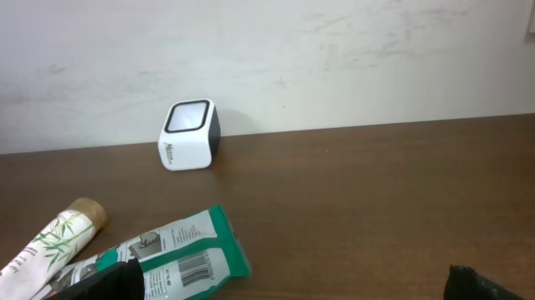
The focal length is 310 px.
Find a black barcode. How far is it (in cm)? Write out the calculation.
Position in the image: (195, 264)
Edge pixels: (180, 273), (210, 264)
Span in the image = √((210 − 180)² + (273 − 264)²) = 31 px
Real span ≈ 3.1 cm
Depth = focal length × real span / span in the image = 310 × 3.1 / 31 = 31.0 cm
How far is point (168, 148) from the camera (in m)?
0.519
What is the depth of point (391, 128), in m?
0.580
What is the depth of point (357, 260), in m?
0.314
